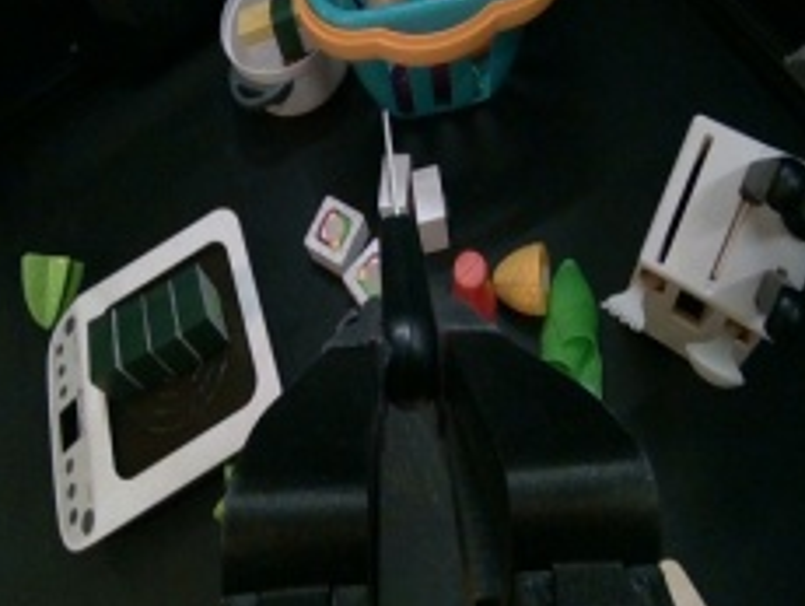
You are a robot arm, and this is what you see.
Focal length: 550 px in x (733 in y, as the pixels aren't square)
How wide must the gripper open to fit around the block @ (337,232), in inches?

roughly 1.6 in

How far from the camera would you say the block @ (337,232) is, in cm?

roughly 41.9 cm

